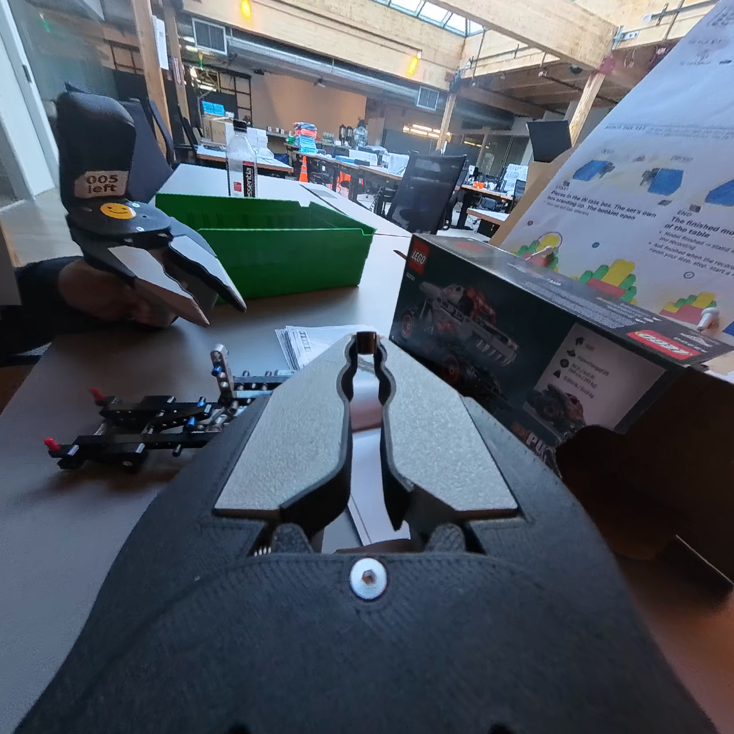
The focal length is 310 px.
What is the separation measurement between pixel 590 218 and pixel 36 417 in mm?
555

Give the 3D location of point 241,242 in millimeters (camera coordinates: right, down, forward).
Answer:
(-160, -158, 393)

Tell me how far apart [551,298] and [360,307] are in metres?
0.313

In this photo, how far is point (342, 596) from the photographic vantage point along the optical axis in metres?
0.048

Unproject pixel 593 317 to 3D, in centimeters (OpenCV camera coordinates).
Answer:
(15.1, -3.3, 20.6)

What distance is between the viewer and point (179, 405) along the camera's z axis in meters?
0.238

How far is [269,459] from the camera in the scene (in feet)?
0.245

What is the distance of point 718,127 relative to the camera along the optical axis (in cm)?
29.0

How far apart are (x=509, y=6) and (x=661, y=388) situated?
6603 mm

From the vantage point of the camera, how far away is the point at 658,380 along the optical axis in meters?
0.171

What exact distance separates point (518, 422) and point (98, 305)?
1.369 feet

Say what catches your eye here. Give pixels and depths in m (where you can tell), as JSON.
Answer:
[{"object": "water bottle", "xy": [241, 163]}, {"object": "green bin", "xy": [274, 246], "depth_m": 0.421}]

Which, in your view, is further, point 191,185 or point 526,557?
point 191,185

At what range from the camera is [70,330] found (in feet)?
1.076

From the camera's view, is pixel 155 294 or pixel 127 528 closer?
pixel 127 528

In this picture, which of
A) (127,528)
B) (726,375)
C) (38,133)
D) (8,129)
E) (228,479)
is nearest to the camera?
(228,479)

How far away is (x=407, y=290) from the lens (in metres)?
0.363

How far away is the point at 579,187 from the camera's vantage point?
0.361 metres
